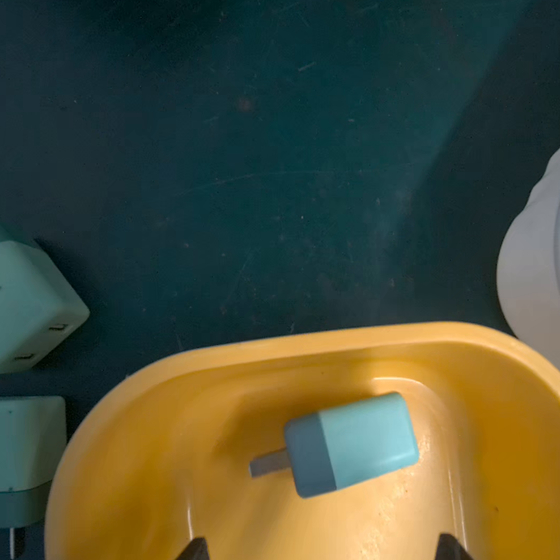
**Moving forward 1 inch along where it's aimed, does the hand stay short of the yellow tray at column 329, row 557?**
yes

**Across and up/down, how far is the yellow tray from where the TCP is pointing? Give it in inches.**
For a straight-on approach to the yellow tray, shift the end effector 0.1 inches right and 2.7 inches down.

